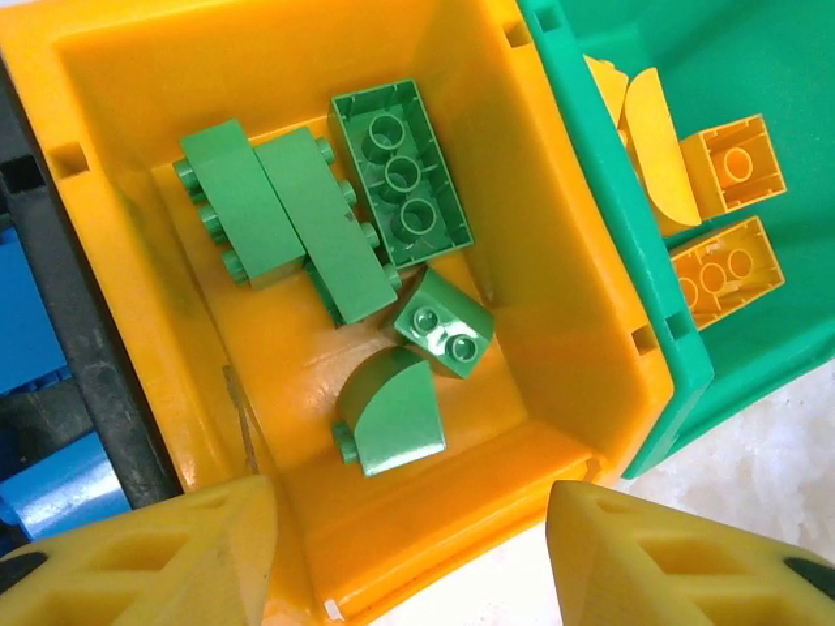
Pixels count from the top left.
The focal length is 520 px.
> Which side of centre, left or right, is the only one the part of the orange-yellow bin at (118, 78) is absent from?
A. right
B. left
A. right
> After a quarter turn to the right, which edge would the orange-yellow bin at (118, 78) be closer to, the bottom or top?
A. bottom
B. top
B. top
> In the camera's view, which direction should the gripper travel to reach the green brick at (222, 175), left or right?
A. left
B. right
A. left
